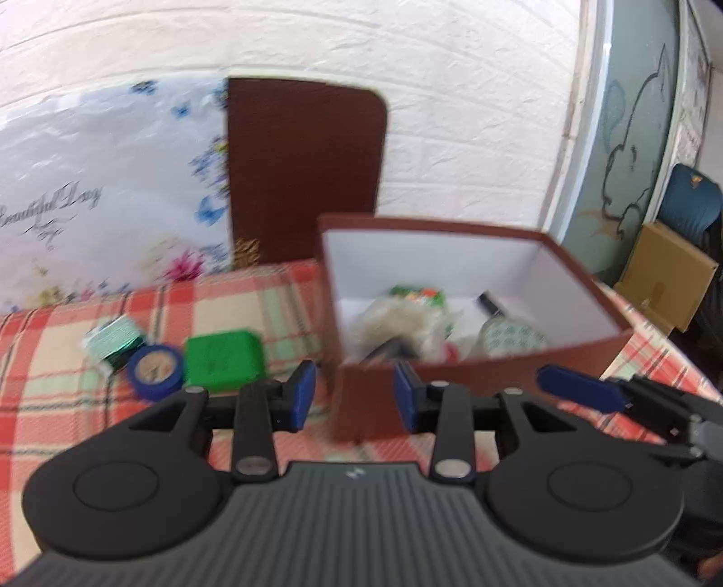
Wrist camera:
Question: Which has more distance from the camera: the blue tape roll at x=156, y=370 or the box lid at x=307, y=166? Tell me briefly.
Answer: The box lid.

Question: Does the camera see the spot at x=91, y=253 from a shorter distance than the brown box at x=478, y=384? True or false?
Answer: false

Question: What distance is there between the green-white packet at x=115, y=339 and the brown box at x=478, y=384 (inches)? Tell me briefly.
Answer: My estimate is 11.9 inches.

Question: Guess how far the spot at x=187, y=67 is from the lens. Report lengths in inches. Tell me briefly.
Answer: Estimated at 10.8 inches.

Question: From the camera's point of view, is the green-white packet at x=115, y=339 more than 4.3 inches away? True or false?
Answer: true

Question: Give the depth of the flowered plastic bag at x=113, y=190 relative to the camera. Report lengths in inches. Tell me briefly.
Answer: About 11.4 inches from the camera.

